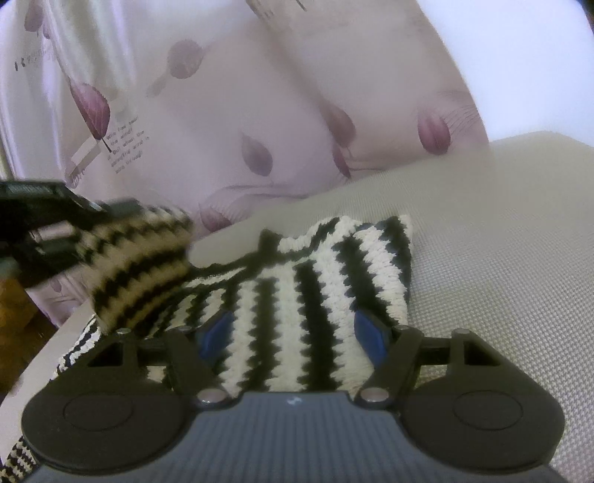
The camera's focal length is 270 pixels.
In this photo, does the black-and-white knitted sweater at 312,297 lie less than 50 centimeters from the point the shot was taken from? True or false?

True.

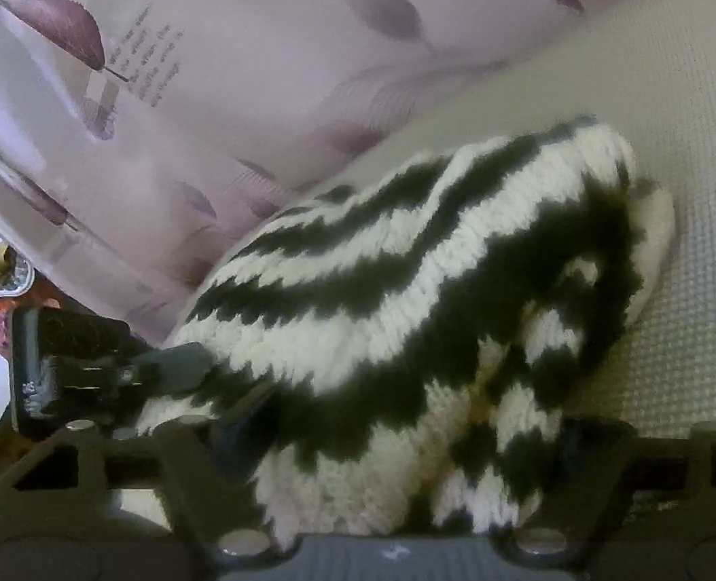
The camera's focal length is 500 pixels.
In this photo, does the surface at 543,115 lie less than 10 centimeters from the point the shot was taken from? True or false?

False.

